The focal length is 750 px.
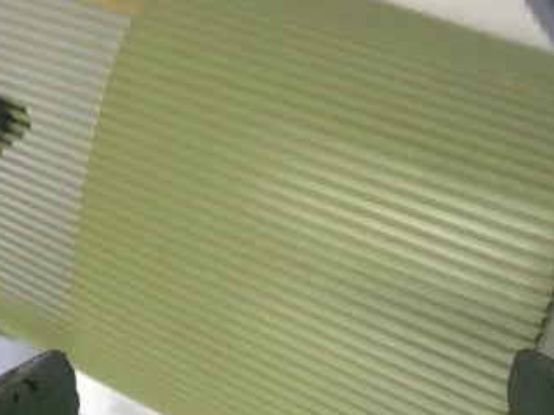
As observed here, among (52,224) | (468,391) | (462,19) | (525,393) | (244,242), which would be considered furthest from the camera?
(462,19)

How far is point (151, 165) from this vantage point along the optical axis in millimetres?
303

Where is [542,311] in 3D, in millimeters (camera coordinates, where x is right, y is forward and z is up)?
(84, 231, -33)

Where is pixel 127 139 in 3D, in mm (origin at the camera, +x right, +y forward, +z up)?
(-62, 310, 27)

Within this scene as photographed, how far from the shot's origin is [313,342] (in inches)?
10.56

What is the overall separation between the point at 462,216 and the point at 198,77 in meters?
0.121

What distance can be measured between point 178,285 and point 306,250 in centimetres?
6.1

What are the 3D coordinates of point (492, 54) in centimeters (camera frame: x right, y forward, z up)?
(7.9, 27.7, 5.6)

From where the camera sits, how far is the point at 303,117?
0.905 feet

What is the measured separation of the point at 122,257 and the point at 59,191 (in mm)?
43

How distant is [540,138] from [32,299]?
9.17 inches

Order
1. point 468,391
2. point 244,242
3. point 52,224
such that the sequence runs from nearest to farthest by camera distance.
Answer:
point 468,391 < point 244,242 < point 52,224

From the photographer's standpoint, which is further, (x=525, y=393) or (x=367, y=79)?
(x=367, y=79)

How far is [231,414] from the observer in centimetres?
29.8

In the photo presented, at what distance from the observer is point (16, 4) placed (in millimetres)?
347

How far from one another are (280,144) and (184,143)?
0.043 m

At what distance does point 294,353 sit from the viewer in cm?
27.3

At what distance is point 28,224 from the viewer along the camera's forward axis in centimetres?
33.5

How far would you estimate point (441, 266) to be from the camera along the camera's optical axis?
244 millimetres

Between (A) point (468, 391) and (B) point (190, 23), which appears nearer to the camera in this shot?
(A) point (468, 391)

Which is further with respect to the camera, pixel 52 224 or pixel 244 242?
pixel 52 224

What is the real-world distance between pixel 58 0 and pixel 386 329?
208mm

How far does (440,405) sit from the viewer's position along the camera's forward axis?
0.245 metres
